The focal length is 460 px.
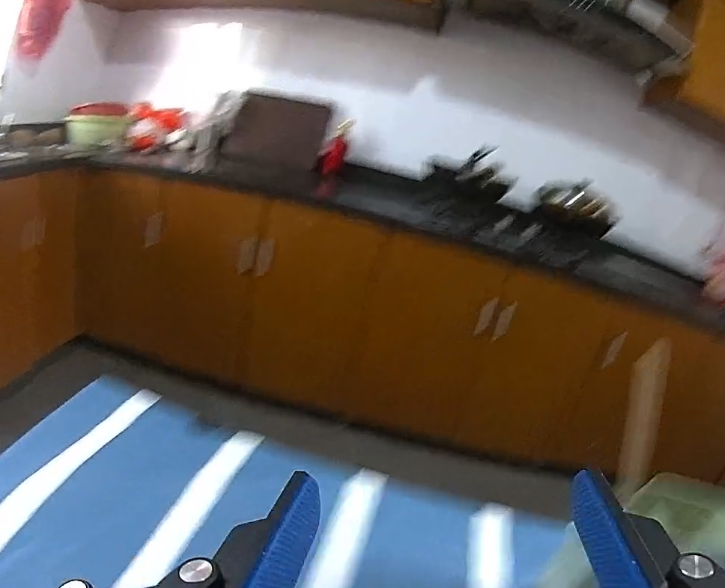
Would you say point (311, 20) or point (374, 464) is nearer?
point (374, 464)

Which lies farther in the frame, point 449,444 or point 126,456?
point 449,444

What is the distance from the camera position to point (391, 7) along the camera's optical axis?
148.0cm

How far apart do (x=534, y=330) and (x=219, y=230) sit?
1.049 meters

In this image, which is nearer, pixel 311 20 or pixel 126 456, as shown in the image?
pixel 126 456

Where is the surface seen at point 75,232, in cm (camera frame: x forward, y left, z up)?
(150.3, 109.8, 26.7)

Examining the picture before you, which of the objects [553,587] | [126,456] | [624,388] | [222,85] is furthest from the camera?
[222,85]

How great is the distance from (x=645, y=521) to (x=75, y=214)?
184.8 centimetres

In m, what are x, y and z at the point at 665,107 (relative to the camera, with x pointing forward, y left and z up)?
(1.455, -1.151, 0.804)

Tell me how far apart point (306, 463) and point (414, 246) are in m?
0.993

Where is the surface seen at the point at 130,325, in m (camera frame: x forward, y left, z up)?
(1.599, 0.886, -0.088)

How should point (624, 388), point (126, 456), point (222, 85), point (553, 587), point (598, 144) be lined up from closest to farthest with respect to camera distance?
point (553, 587), point (126, 456), point (624, 388), point (598, 144), point (222, 85)

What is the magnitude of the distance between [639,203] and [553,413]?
3.352 ft

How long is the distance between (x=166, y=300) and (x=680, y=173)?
2144mm

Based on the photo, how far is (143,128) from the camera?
5.870 feet

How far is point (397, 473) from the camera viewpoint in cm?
140.3

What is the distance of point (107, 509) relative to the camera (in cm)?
32.0

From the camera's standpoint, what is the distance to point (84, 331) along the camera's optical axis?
165.2 cm

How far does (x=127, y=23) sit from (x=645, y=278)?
2.755 meters

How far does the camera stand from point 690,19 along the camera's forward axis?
122.3 centimetres

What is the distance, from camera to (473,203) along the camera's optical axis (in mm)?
1539

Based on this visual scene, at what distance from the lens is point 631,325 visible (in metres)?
1.310

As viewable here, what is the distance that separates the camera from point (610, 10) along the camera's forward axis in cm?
116.6
